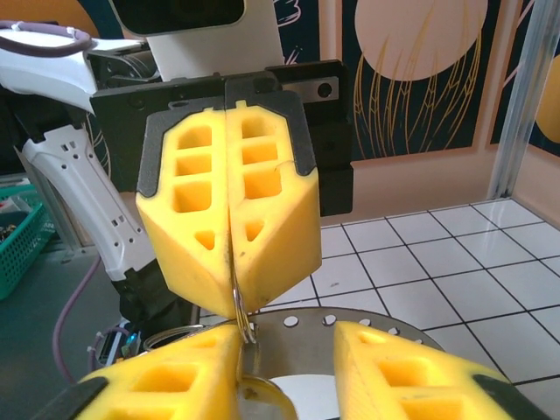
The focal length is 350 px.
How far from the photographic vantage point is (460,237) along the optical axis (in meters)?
0.69

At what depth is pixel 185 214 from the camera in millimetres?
90

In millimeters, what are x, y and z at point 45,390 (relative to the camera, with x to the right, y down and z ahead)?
(-326, 247, 477)

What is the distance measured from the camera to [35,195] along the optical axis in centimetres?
80.4

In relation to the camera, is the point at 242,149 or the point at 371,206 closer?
the point at 242,149

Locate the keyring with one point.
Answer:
(248,331)

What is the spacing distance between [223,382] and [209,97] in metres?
0.10

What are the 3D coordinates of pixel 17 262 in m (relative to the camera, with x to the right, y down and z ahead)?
(-0.514, 0.096, 0.670)

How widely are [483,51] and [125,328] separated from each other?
2.799ft

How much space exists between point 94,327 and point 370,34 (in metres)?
0.72

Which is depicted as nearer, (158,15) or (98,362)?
(158,15)

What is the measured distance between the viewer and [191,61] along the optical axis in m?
0.14

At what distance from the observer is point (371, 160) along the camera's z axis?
30.78 inches

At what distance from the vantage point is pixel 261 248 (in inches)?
3.27

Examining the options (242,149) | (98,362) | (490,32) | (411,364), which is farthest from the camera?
(490,32)

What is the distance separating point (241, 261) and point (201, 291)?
1.8 cm

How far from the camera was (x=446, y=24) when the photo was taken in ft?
2.17

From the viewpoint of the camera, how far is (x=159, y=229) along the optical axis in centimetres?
9.0
